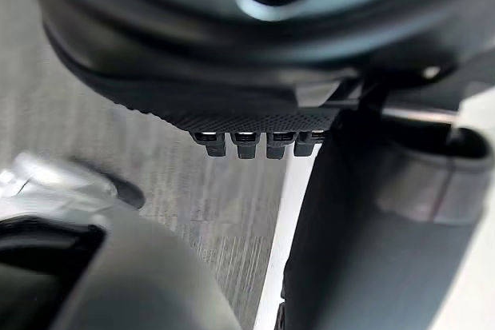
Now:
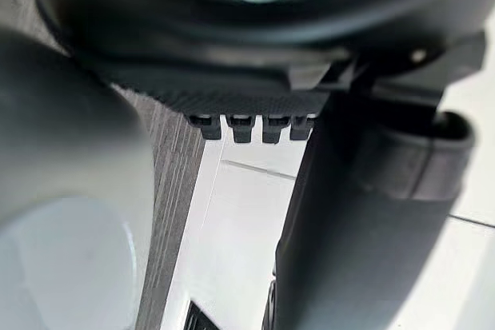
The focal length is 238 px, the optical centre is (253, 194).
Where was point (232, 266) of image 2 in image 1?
hidden
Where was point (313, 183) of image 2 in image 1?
on the gripper
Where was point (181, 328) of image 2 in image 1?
[273, 311]
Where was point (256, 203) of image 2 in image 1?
hidden
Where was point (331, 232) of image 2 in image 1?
on the gripper
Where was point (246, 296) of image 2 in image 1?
hidden
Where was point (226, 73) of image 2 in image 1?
on the gripper
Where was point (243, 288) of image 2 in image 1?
hidden
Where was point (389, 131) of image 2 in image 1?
on the gripper
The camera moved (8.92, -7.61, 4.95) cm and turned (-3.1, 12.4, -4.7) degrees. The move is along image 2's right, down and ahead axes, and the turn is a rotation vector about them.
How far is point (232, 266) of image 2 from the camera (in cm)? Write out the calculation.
Same point in image 1: hidden, so can't triangulate
Depth ≈ 61.0 cm
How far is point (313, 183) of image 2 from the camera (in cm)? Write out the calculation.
Same point in image 1: it moves with the camera, so can't triangulate
Depth ≈ 4.8 cm
